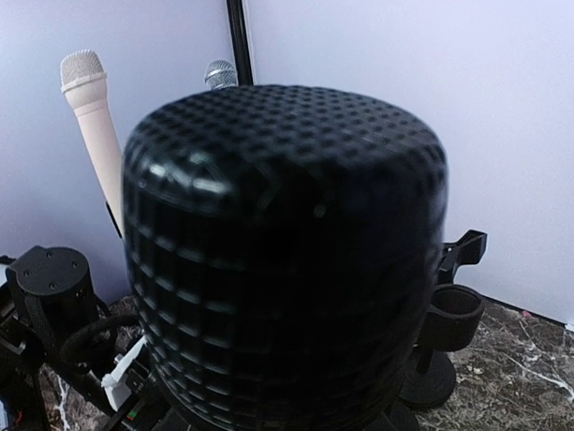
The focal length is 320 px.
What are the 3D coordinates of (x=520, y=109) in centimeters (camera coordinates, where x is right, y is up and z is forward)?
(36.9, 16.6, 39.6)

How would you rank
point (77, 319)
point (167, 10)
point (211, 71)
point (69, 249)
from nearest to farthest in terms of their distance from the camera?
point (77, 319), point (69, 249), point (211, 71), point (167, 10)

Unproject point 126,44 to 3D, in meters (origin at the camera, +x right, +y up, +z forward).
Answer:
(-0.347, 0.375, 0.573)

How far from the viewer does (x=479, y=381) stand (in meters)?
0.368

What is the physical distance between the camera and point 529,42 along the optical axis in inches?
13.43

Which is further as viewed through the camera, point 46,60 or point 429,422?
point 46,60

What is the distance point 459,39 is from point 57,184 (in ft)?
2.614

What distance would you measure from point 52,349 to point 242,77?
770 millimetres

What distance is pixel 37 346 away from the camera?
20.3 cm

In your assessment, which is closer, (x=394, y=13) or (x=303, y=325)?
(x=303, y=325)

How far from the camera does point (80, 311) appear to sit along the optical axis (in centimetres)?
18.2

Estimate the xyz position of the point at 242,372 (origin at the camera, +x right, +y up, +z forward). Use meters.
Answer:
(-0.008, -0.027, 0.051)

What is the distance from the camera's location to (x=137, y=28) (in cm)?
57.6

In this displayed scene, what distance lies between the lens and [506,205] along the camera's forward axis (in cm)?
46.9

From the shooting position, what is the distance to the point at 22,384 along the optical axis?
0.360 m

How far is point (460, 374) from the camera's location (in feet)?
1.278

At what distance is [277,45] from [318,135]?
76.0cm

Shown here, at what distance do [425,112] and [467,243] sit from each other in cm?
31.2

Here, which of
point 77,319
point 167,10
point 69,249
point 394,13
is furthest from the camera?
point 167,10

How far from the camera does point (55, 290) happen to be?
0.543 ft

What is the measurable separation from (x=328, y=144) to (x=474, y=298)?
0.244m

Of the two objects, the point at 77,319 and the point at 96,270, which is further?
the point at 96,270

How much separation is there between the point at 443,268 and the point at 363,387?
269mm
